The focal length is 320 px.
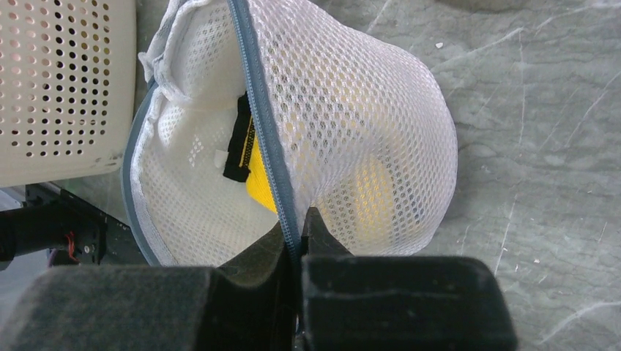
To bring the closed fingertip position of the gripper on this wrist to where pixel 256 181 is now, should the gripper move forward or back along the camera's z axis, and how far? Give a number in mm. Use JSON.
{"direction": "forward", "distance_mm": 80}

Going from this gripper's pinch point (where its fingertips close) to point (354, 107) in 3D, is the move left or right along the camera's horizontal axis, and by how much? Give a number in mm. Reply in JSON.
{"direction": "right", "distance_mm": 21}

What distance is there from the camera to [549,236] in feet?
0.636

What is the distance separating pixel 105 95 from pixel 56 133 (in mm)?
59

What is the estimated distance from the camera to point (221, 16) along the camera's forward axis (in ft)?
0.527

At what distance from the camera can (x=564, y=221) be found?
19.0 cm

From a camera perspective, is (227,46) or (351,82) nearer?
(351,82)

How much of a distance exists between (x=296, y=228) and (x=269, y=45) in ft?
0.208

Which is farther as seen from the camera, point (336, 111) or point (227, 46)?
point (227, 46)

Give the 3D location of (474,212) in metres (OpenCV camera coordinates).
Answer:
(0.106, 0.026, 0.212)

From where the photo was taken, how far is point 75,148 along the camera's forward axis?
1.031 feet

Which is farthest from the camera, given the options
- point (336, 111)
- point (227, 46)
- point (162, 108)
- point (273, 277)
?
point (162, 108)

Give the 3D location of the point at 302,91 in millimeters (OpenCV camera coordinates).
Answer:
(-5, -30, 114)

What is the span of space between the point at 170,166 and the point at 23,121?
6.71 inches

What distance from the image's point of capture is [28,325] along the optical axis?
0.030m

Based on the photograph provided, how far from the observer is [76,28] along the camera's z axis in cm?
28.9

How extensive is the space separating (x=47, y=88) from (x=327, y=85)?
295mm

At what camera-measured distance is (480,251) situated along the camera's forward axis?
0.213m

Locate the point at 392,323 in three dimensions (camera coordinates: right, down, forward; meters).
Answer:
(0.007, 0.014, 0.029)

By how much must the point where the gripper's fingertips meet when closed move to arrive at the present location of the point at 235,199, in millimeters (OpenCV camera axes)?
(-53, 0, 81)

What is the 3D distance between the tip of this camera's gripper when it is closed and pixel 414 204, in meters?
0.061

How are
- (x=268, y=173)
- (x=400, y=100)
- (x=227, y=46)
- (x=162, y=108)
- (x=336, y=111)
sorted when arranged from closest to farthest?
(x=268, y=173) < (x=336, y=111) < (x=400, y=100) < (x=227, y=46) < (x=162, y=108)

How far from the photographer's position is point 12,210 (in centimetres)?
40.9

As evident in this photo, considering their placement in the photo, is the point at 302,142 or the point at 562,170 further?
the point at 562,170

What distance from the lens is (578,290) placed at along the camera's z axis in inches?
7.49

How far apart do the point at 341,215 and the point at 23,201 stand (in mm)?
583

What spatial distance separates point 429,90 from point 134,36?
12.56 inches
